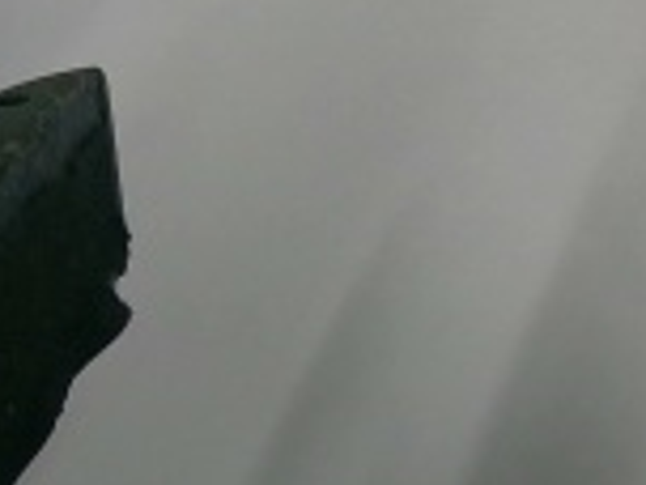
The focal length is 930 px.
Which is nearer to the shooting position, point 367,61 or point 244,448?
point 244,448

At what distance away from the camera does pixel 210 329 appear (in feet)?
0.47

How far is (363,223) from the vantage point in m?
0.15

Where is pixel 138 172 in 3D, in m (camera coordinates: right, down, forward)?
(-0.030, -0.012, 0.153)

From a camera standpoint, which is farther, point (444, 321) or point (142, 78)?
point (142, 78)

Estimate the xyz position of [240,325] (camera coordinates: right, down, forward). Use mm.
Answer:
(-12, 12, 142)

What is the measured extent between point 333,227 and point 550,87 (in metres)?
0.05

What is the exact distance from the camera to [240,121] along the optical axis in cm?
15.6

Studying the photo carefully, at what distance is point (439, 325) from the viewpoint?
5.51 inches

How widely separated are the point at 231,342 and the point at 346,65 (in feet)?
0.17

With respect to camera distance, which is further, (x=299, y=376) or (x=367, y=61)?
(x=367, y=61)

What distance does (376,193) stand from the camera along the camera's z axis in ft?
0.49

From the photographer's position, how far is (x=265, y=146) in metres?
0.15

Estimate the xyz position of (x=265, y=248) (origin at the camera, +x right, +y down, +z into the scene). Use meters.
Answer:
(-0.009, 0.001, 0.147)

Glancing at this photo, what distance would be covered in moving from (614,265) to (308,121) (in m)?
0.06

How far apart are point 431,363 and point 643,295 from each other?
0.115 feet

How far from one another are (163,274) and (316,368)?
0.092 ft

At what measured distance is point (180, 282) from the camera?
0.14 metres

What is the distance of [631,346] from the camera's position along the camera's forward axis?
137 millimetres

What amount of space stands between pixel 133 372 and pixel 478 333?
0.05m

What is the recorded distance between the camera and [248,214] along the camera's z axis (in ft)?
0.49
